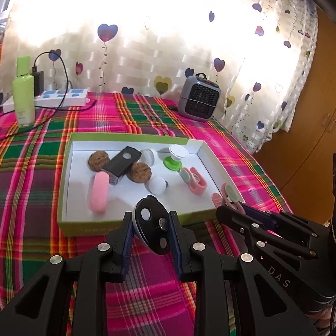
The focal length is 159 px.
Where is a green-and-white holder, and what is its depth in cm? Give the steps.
Pixel: (175, 156)
Opposite edges: (169, 169), (181, 145)
Span in pixels = sqrt((181 - 169)**2 + (169 - 145)**2) = 27 px
True span ~ 4.4 cm
Distance from the camera = focal length * true span / span in pixels = 159 * 4.4 / 27 = 25.9 cm
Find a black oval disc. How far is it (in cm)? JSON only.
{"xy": [152, 225], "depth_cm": 10.8}
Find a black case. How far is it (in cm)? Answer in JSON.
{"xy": [122, 161], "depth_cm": 21.3}
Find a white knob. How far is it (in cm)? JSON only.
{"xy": [156, 183], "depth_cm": 20.6}
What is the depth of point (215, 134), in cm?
42.4
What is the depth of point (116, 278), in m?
0.065
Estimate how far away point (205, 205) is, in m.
0.227
